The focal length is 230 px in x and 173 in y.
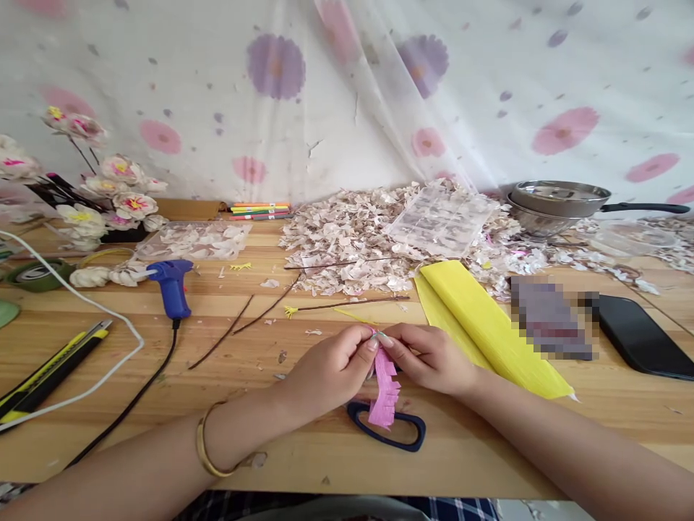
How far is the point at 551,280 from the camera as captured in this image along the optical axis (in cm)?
44.5

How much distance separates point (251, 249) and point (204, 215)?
0.189m

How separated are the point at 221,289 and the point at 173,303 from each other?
7.5 centimetres

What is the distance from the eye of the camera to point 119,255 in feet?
1.423

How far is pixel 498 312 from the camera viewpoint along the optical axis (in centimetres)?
33.5

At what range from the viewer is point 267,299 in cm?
35.9

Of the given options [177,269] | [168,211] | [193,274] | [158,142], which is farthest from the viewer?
[168,211]

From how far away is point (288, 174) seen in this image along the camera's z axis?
0.509 metres

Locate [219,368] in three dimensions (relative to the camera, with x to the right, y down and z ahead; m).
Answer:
(-0.157, 0.177, 0.270)

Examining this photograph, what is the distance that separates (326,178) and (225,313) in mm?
425

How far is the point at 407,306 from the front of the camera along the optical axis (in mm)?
362

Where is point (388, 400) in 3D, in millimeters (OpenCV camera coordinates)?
(38, 172, 212)

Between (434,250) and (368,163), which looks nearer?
(434,250)

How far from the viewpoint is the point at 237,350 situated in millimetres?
290

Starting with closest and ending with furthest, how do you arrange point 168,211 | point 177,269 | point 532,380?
point 532,380 < point 177,269 < point 168,211

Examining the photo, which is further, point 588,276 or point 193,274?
point 588,276

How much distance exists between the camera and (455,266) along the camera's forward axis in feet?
1.309

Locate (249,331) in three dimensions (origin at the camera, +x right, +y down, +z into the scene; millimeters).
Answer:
(-137, 133, 311)

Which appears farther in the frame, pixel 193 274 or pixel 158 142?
pixel 158 142

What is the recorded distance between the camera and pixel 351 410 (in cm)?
24.2

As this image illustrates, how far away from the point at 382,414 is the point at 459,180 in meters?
0.541

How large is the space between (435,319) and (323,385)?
214mm

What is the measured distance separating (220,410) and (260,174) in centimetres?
54.7
